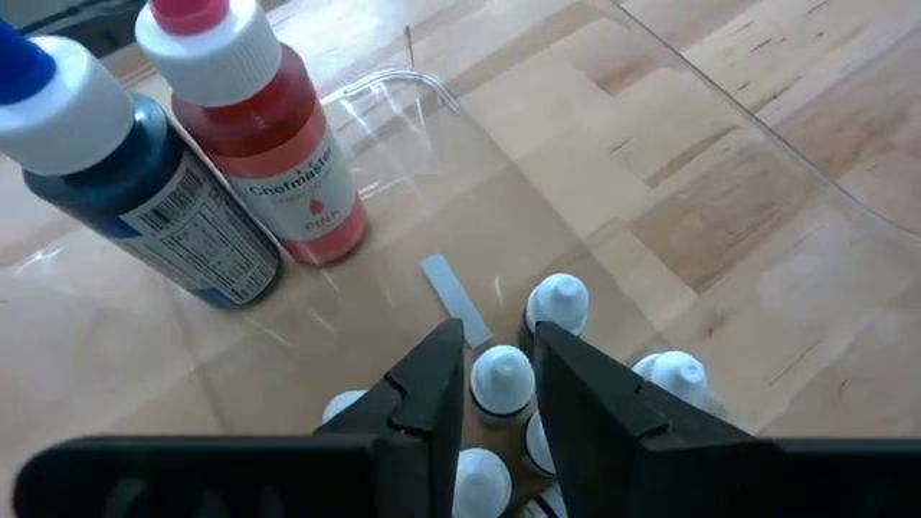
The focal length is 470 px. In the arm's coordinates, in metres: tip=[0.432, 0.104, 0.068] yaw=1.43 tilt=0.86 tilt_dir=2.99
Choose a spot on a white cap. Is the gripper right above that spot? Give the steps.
White cap: at (484, 476)
Where the gripper would land: (499, 374)
Gap right in the picture: about -0.004 m
Gap up in the picture: about -0.027 m
Picture right, in the arm's axes = (cos(yaw), sin(yaw)) = (cos(1.43), sin(1.43)) = (0.140, 0.990)
Picture up, in the arm's axes = (-sin(yaw), cos(yaw)) = (-0.990, 0.140)
Move = gap right * picture right + gap up * picture up = -0.004 * (0.140, 0.990) + (-0.027) * (-0.990, 0.140) = (0.026, -0.008) m
Goal = tip + move = (0.432, 0.104) + (0.026, -0.008) = (0.458, 0.096) m
Distance to move = sqrt(0.026^2 + (-0.008)^2) = 0.027 m
Lined up (within 0.02 m)? 0.027 >= 0.02, so no
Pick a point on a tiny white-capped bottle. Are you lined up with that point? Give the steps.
Tiny white-capped bottle: at (538, 461)
Where the gripper would land: (499, 374)
Gap right in the picture: about 0.013 m
Gap up in the picture: about -0.021 m
Picture right, in the arm's axes = (cos(yaw), sin(yaw)) = (cos(1.43), sin(1.43)) = (0.140, 0.990)
Picture up, in the arm's axes = (-sin(yaw), cos(yaw)) = (-0.990, 0.140)
Move = gap right * picture right + gap up * picture up = 0.013 * (0.140, 0.990) + (-0.021) * (-0.990, 0.140) = (0.023, 0.010) m
Goal = tip + move = (0.432, 0.104) + (0.023, 0.010) = (0.455, 0.114) m
Distance to move = sqrt(0.023^2 + 0.010^2) = 0.025 m
Lined up (within 0.02 m)? 0.025 >= 0.02, so no
